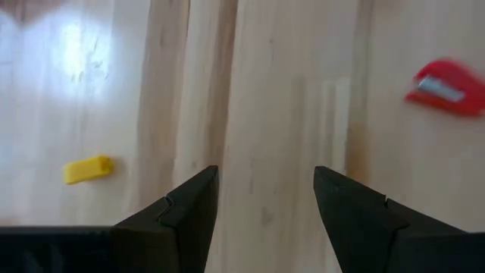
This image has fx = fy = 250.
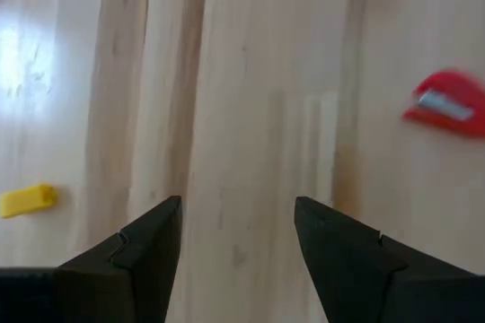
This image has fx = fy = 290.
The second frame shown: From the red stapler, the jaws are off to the left as seen in the photo.
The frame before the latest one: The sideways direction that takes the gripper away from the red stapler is left.
